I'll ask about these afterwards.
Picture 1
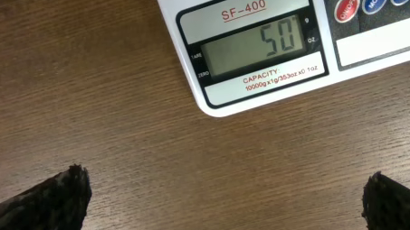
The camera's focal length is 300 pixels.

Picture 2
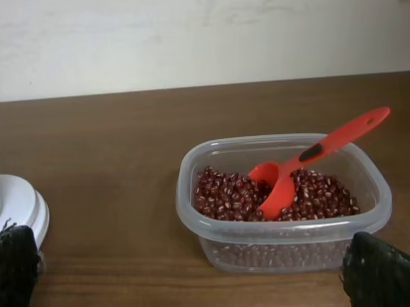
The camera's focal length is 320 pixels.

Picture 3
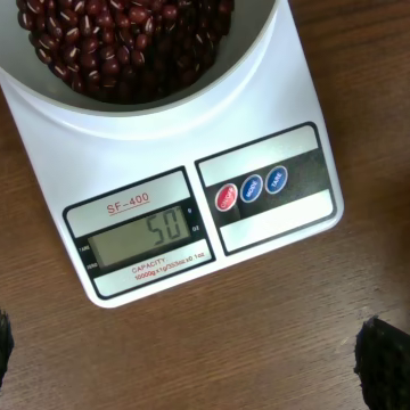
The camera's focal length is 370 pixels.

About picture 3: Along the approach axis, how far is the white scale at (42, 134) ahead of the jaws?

11.1 cm

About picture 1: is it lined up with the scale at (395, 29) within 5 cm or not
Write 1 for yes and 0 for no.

0

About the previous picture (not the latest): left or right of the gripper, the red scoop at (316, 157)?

right

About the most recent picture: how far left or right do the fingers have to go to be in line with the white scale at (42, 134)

left 7.4 cm

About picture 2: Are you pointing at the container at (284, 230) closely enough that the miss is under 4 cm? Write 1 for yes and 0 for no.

0

